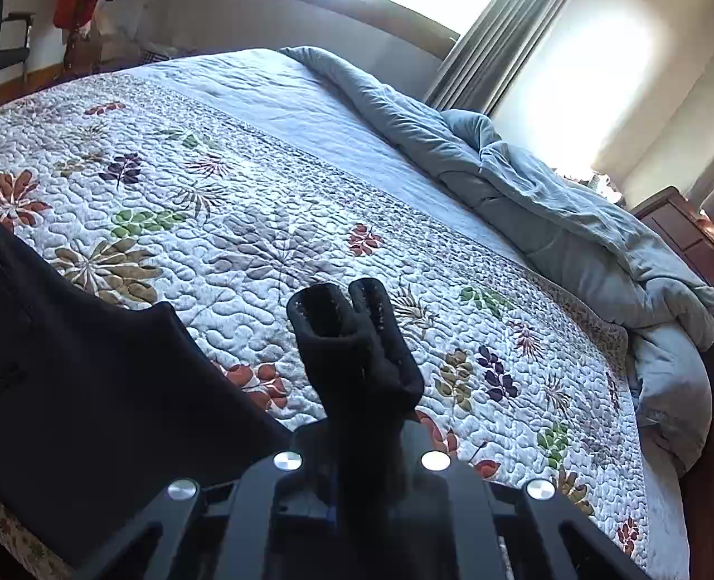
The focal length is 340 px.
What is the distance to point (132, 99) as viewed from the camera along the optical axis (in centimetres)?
55.6

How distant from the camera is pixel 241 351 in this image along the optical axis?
302mm

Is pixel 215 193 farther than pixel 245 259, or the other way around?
pixel 215 193

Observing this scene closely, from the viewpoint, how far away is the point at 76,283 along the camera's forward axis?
0.257 meters

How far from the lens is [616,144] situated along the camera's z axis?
1560mm

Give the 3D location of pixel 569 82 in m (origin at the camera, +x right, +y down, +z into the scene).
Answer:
(1.222, -1.241, 1.432)

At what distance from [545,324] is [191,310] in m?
0.609

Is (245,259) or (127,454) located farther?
(245,259)

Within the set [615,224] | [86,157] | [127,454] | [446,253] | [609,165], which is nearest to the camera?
[127,454]

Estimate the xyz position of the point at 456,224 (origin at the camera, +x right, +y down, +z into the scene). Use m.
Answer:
(0.233, -0.157, 0.775)

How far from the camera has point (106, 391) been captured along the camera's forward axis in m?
0.212

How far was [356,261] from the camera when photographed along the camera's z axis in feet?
1.568

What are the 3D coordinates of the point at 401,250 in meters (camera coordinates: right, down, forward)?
(0.074, -0.065, 0.564)

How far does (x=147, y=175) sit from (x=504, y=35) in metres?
1.833

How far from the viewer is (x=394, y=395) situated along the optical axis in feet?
0.296

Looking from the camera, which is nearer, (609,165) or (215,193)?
(215,193)

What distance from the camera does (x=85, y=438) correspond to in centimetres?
17.8

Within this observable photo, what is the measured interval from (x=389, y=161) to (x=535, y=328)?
60.2 centimetres

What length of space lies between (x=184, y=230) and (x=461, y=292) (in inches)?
16.71

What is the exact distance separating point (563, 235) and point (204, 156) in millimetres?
803

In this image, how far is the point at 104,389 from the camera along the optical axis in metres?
0.212

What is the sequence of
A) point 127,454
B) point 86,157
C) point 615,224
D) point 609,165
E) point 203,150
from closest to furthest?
point 127,454
point 86,157
point 203,150
point 615,224
point 609,165

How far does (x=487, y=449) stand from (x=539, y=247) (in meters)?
0.607
